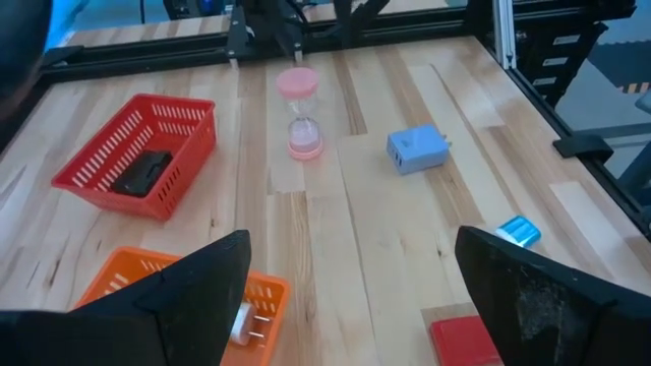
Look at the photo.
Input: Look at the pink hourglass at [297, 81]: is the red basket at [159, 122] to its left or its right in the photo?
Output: left
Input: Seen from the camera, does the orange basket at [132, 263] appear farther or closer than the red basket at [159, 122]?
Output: closer
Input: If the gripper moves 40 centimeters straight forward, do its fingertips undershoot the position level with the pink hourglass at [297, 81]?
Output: no
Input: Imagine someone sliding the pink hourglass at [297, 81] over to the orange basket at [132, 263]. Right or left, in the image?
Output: left
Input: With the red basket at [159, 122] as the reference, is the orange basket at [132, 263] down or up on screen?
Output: down
